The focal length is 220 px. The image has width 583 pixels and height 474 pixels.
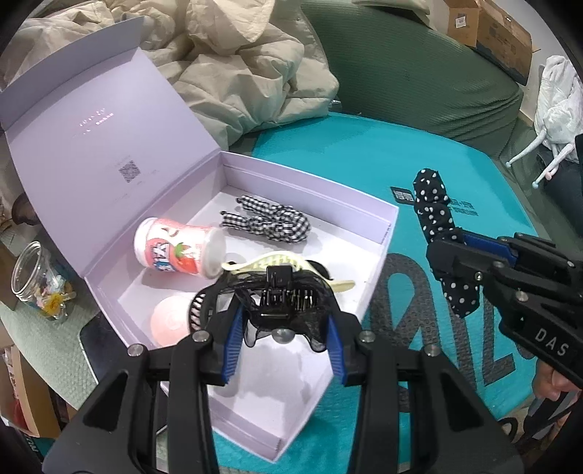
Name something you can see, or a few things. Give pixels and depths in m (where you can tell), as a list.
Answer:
- black-and-white checked hair tie (270, 222)
- glass jar (36, 281)
- green couch (419, 73): 0.396 m
- pink-and-white cup (179, 248): 0.180 m
- open lilac box (386, 233)
- beige puffer jacket (248, 62): 0.317 m

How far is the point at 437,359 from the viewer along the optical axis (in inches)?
2.23

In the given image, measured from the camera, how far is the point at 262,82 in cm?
31.0

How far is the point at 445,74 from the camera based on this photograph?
1.224 feet

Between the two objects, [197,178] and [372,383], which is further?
[197,178]

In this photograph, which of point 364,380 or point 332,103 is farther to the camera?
point 332,103

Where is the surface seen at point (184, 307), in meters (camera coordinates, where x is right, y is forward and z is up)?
(-0.084, 0.169, -0.061)

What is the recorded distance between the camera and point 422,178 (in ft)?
0.413

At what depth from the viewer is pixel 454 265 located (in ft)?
0.329

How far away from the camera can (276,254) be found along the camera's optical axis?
6.85 inches

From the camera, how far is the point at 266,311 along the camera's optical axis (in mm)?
94

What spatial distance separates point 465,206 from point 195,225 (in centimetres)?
43.3

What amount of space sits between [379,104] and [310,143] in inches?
11.28

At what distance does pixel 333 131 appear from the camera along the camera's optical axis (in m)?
0.423

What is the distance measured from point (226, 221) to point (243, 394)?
0.565 ft

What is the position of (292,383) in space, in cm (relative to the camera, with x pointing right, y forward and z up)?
(0.6, 15.1, -11.9)

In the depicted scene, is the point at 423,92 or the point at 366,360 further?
the point at 423,92

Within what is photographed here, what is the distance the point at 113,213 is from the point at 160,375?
0.186 metres
